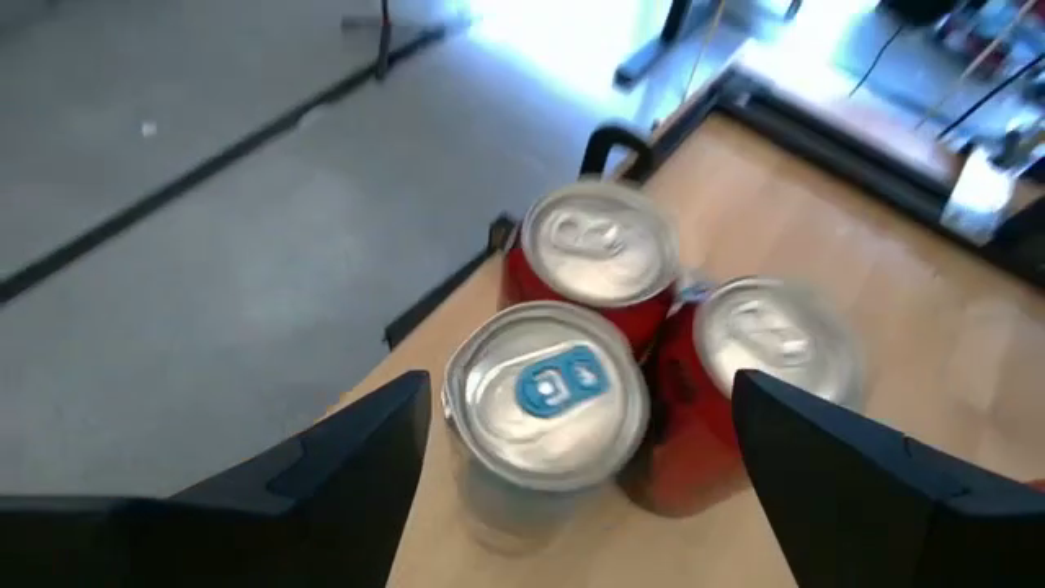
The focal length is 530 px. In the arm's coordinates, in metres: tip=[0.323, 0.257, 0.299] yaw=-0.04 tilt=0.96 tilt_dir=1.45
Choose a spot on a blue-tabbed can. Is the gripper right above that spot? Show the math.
Blue-tabbed can: at (547, 409)
Where the gripper would land: (556, 438)
Gap right in the picture ≈ -0.001 m
Gap up in the picture ≈ 0.007 m
Picture right, in the arm's axes = (cos(yaw), sin(yaw)) = (cos(-0.04), sin(-0.04)) = (0.999, -0.040)
Picture up, in the arm's axes = (-sin(yaw), cos(yaw)) = (0.040, 0.999)
Move = gap right × picture right + gap up × picture up = -0.001 × (0.999, -0.040) + 0.007 × (0.040, 0.999) = (-0.001, 0.007) m
New position = tip + move = (0.323, 0.257) + (-0.001, 0.007) = (0.322, 0.264) m
Length of the move = √((-0.001)² + 0.007²) = 0.007 m
Lined up (within 0.02 m)? 0.007 < 0.02, so yes
